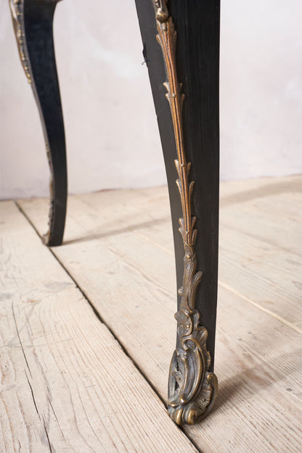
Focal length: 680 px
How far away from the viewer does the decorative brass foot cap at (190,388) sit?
773 mm
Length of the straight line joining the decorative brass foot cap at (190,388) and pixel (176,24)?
396 mm
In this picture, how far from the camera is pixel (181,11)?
696 mm
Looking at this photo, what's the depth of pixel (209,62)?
720 mm
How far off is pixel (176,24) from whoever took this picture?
697 mm
